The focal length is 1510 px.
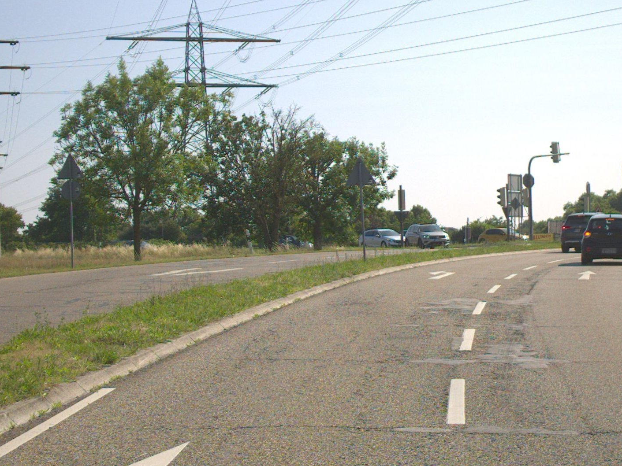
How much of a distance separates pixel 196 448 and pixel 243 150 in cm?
5643

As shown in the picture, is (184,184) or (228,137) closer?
(184,184)

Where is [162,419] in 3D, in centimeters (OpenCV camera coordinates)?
(-111, 139, 1137)

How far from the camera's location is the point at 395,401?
489 inches

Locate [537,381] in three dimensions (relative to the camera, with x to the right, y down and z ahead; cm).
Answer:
(210, 136, 1396)

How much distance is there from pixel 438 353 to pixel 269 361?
213 centimetres

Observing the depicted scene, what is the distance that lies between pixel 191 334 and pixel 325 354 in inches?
76.3

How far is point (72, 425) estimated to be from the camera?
1096 cm

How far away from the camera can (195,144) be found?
2165 inches

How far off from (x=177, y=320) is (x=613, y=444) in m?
9.48

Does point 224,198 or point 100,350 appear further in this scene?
point 224,198

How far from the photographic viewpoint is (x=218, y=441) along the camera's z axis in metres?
10.3

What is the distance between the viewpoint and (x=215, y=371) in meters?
14.6

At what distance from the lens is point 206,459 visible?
9469 millimetres

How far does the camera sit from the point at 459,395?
12796mm

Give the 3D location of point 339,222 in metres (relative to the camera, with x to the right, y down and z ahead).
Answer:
(1.31, -0.51, 70.71)

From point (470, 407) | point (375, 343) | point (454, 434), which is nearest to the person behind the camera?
point (454, 434)

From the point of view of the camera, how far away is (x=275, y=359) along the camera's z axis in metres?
15.9

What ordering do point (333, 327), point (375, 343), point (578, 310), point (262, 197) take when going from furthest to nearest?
1. point (262, 197)
2. point (578, 310)
3. point (333, 327)
4. point (375, 343)

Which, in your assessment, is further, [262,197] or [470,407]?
[262,197]

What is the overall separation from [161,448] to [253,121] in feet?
181

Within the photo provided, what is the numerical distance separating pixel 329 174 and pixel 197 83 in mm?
18043

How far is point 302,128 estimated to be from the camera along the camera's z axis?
6425 cm
